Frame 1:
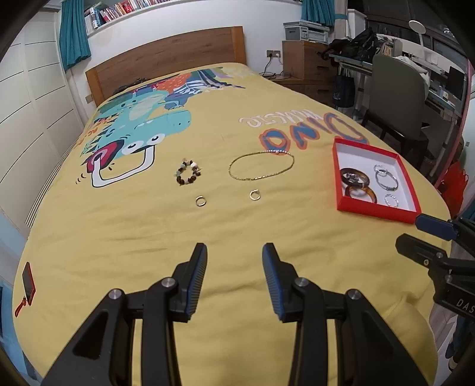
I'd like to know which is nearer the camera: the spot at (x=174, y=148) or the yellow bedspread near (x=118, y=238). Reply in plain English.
Between the spot at (x=174, y=148) and the yellow bedspread near (x=118, y=238), the one more in the foreground is the yellow bedspread near (x=118, y=238).
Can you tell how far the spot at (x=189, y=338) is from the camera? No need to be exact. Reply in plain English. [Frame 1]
From where the picture was taken, the spot at (x=189, y=338) is about 19 cm away.
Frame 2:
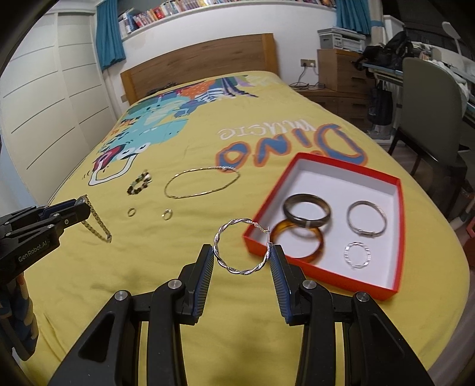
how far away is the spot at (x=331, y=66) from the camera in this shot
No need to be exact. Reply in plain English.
The z-distance from the camera to the spot at (x=331, y=66) is 117 cm.
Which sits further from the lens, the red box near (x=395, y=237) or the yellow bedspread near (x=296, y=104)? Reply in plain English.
Between the red box near (x=395, y=237) and the yellow bedspread near (x=296, y=104), the one that lies farther from the camera is the yellow bedspread.
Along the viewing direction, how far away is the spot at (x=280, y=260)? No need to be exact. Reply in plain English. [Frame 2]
The distance between the lens and the spot at (x=280, y=260) is 10 cm.
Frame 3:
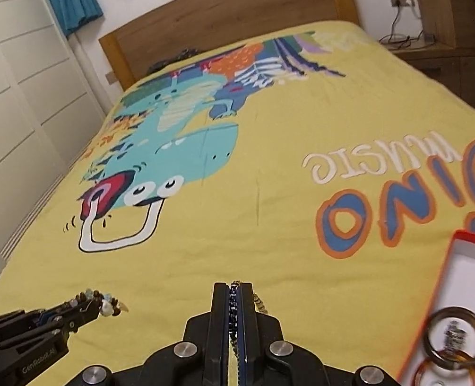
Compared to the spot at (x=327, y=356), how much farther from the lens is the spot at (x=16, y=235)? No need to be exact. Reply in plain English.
The distance from the camera to the spot at (x=16, y=235) exceeds that to the spot at (x=327, y=356) by 82 cm.
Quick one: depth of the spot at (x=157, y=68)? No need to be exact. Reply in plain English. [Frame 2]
Along the camera's viewing axis, the spot at (x=157, y=68) is 129 cm out.
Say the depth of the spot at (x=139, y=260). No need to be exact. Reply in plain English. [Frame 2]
The camera sees the spot at (x=139, y=260) at a depth of 25 cm.
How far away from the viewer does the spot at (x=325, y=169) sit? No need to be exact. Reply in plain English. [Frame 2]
Relative to the camera, the spot at (x=325, y=169) sits at a depth of 31 cm.
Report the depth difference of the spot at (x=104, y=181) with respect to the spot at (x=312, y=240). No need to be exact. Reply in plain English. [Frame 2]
From the camera, the spot at (x=104, y=181) is more distant than the spot at (x=312, y=240) by 23 cm.
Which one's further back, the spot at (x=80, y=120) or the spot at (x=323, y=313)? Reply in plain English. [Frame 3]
Of the spot at (x=80, y=120) and the spot at (x=323, y=313), the camera is farther from the spot at (x=80, y=120).
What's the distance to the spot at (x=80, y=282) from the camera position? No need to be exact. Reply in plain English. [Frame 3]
From the lens, the spot at (x=80, y=282) is about 48 cm away.
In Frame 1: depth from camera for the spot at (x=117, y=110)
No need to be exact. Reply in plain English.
The depth at the spot at (x=117, y=110) is 98 cm.
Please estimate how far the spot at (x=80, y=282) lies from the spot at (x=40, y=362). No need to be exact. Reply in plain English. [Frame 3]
From the spot at (x=80, y=282) to the spot at (x=40, y=362) it is 40 cm.
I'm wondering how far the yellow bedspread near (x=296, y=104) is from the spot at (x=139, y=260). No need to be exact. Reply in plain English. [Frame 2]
The direct distance between the spot at (x=139, y=260) and the yellow bedspread near (x=296, y=104) works out to 80 cm.
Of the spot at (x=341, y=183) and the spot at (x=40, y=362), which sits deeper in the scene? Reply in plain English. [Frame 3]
Ranking the spot at (x=341, y=183) and the spot at (x=40, y=362) by depth, the farther comes out as the spot at (x=341, y=183).
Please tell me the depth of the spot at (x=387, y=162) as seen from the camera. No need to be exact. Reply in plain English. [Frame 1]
The z-distance from the camera to the spot at (x=387, y=162) is 36 cm.
